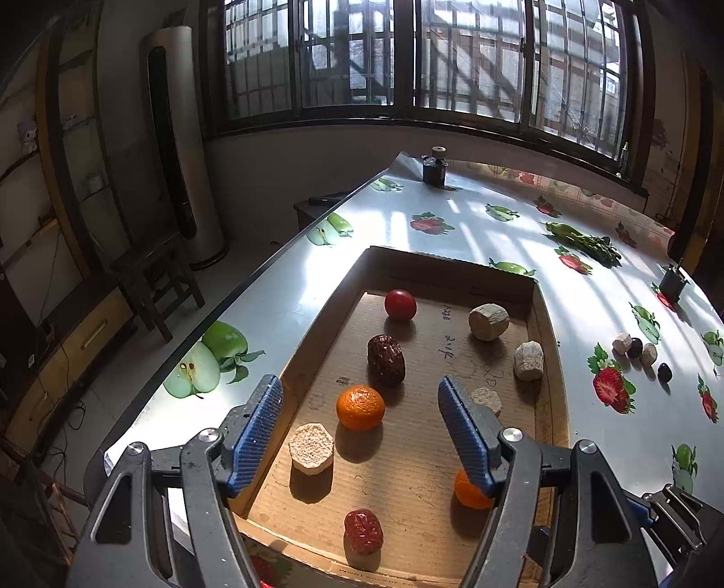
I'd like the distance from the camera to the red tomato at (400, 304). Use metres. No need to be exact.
0.26 metres
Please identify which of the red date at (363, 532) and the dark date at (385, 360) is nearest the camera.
The red date
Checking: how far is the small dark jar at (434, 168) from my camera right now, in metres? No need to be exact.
0.60 metres
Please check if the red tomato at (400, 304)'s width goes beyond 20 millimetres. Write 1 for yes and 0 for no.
1
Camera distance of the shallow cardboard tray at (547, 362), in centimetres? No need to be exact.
20 centimetres
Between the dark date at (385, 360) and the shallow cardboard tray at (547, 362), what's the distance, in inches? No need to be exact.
6 inches
